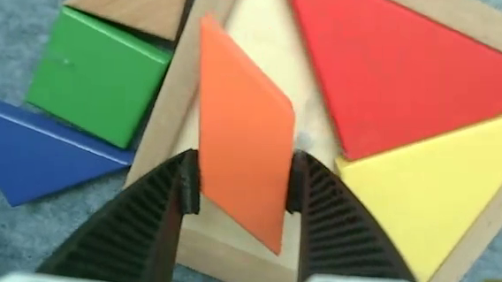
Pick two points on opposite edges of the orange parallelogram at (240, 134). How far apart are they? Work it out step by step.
Real size ≈ 2.6 cm
Edges: (199, 134), (294, 134)
Size in pixels = 294 - 199 = 95 px
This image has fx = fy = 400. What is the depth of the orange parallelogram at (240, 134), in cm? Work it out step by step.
Depth = focal length · real size / size in pixels = 400 · 2.6 / 95 = 10.9 cm
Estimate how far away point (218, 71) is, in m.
0.10
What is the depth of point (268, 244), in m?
0.12
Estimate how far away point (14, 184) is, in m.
0.13
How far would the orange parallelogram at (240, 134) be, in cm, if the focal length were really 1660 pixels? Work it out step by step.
Depth = focal length · real size / size in pixels = 1660 · 2.6 / 95 = 45.4 cm
